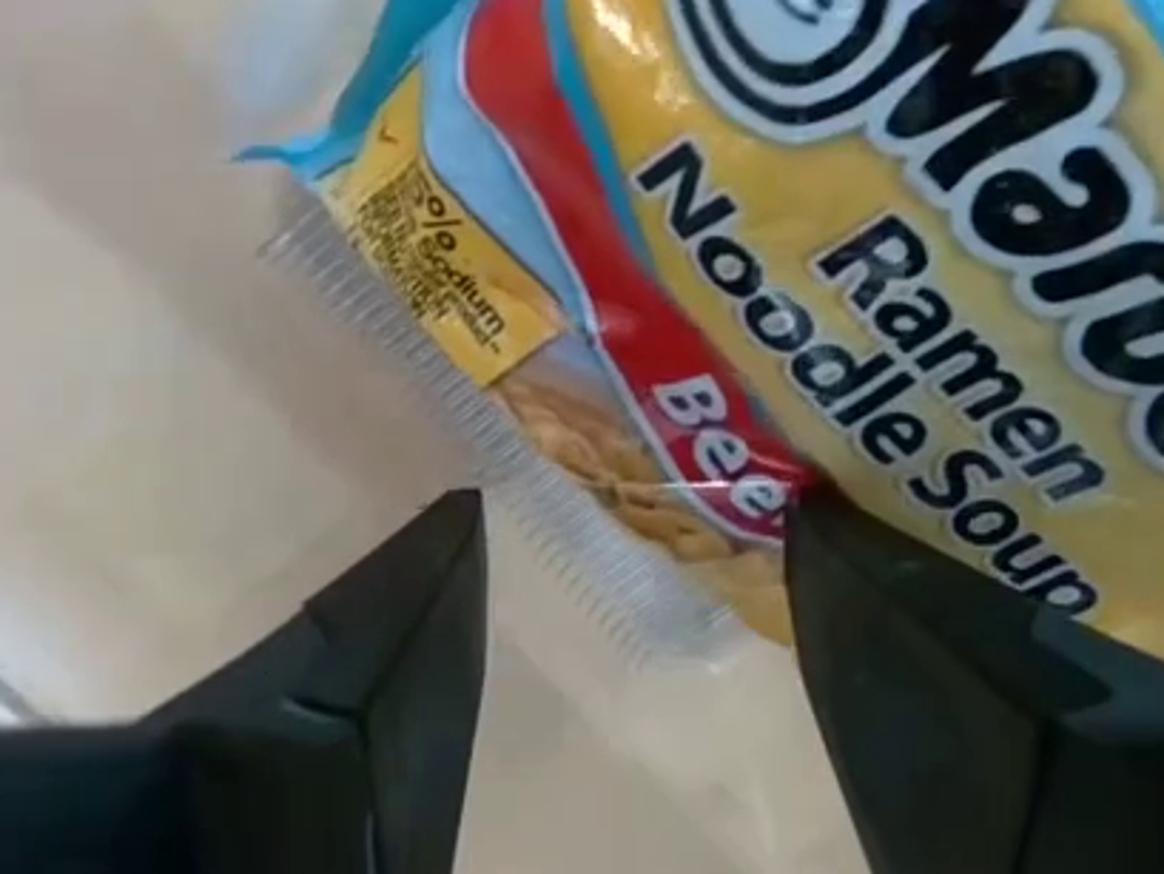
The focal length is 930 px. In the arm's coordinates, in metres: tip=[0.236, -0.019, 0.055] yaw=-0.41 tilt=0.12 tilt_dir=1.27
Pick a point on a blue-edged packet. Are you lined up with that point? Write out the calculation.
Blue-edged packet: at (991, 300)
Where the gripper would land: (620, 397)
Error right in the picture ≈ 0.028 m
Error up in the picture ≈ 0.032 m
Picture right, in the arm's axes = (cos(yaw), sin(yaw)) = (cos(-0.41), sin(-0.41)) = (0.917, -0.399)
Picture up, in the arm's axes = (-sin(yaw), cos(yaw)) = (0.399, 0.917)
Move = error right × picture right + error up × picture up = 0.028 × (0.917, -0.399) + 0.032 × (0.399, 0.917) = (0.038, 0.018) m
Goal = tip + move = (0.236, -0.019) + (0.038, 0.018) = (0.274, -0.001) m
Length of the move = √(0.038² + 0.018²) = 0.042 m
Lined up (within 0.02 m)? 0.042 ≥ 0.02, so no
